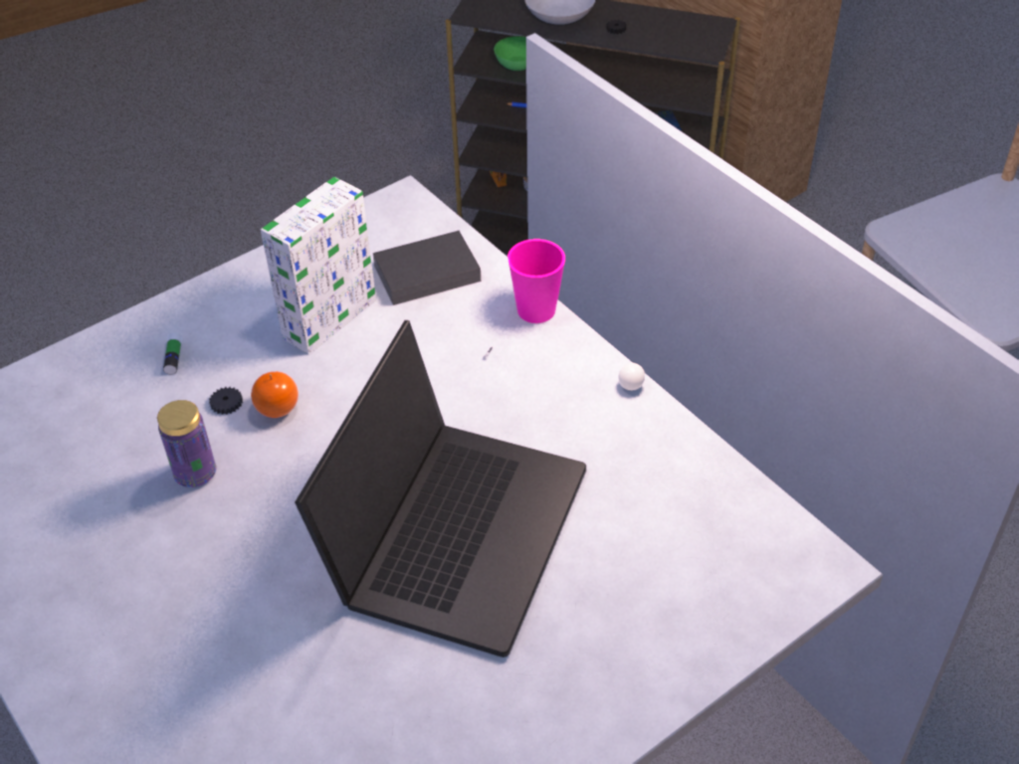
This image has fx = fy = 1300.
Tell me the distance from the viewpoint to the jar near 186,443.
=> ~5.7 ft
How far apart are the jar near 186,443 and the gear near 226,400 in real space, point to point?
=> ~0.6 ft
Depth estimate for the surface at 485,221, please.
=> ~11.8 ft
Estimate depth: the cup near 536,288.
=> ~6.4 ft
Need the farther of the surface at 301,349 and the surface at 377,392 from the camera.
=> the surface at 301,349
